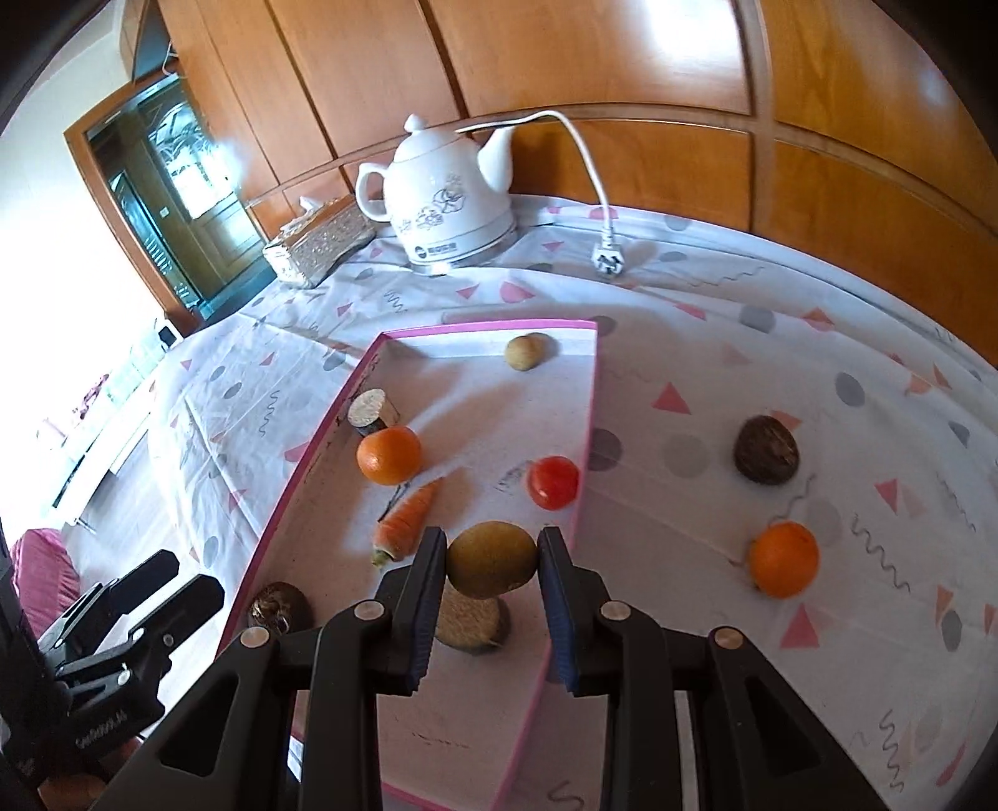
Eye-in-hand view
Question: If the yellow-green fruit at pixel (493, 556) gets picked up only if it is not farther from the camera than the orange at pixel (390, 457), does the yellow-green fruit at pixel (493, 556) get picked up?
Answer: Yes.

Question: If the yellow-green fruit at pixel (493, 556) were put where the orange at pixel (390, 457) is and the orange at pixel (390, 457) where the yellow-green fruit at pixel (493, 556) is, would the orange at pixel (390, 457) be moving toward the camera?
Answer: Yes.

